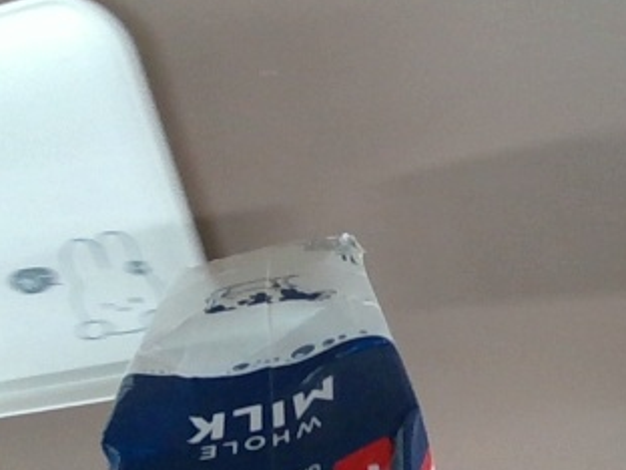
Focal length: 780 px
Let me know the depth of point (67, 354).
0.458m, roughly.

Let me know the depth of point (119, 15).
0.383m, roughly.

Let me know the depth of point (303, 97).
0.390m, roughly.

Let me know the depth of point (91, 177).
0.411m, roughly.

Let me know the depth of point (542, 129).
0.385m, roughly.

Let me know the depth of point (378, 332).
0.169m, roughly.

